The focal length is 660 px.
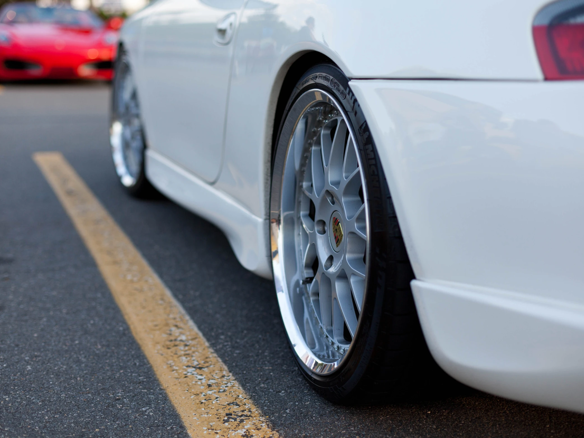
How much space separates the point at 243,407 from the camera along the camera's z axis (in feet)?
5.79

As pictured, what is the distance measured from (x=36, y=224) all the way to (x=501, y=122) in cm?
290

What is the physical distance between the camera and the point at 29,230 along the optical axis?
11.1ft

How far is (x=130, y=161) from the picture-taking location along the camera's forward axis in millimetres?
3915

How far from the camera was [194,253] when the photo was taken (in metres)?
3.05

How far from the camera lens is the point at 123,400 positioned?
1.79 m

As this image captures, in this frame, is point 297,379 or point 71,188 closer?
point 297,379

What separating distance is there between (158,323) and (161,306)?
16 centimetres

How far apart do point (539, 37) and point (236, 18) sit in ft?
3.92

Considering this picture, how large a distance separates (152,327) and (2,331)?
496 mm

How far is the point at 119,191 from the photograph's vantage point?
4.21 m

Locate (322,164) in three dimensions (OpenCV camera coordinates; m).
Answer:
(0.09, -0.15, 1.85)

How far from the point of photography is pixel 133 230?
11.2 feet

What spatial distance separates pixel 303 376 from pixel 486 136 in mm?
941

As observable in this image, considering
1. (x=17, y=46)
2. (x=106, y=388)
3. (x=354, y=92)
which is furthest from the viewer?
(x=17, y=46)

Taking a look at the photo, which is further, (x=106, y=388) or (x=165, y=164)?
(x=165, y=164)

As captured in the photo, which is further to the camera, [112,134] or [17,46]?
[17,46]

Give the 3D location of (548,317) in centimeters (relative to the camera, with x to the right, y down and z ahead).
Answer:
(45, 17, 116)

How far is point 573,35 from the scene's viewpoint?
1.14 meters

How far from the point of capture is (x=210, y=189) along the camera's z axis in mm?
2467

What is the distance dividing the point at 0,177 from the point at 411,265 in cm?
389

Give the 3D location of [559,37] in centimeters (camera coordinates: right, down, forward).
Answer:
(46, -31, 114)

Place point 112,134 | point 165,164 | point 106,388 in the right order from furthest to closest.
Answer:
point 112,134
point 165,164
point 106,388
